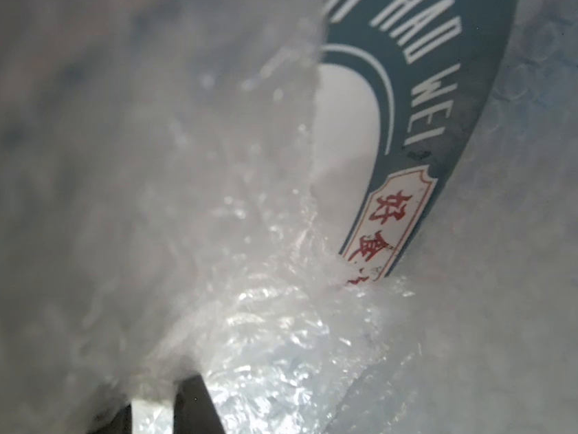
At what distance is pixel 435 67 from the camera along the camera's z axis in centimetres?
9.7

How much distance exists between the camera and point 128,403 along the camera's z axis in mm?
94

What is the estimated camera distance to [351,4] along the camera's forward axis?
2.84 inches

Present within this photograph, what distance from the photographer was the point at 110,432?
0.080 meters

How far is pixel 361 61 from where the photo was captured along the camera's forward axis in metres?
0.084

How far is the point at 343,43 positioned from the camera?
78 mm

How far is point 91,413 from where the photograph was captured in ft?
0.282

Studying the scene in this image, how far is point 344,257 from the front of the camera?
143 mm
